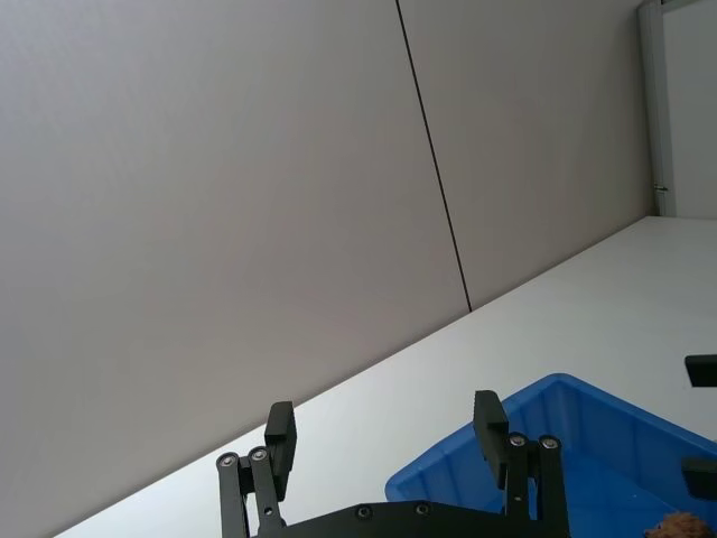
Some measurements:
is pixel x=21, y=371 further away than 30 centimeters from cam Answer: yes
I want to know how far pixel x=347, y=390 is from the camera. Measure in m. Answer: It's roughly 0.54 meters from the lens.
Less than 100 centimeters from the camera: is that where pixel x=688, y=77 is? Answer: yes
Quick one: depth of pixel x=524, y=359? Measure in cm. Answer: Maybe 51 centimeters.
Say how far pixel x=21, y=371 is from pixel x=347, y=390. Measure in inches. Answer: They're about 13 inches apart.
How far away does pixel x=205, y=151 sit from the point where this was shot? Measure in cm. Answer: It's about 47 centimeters away.
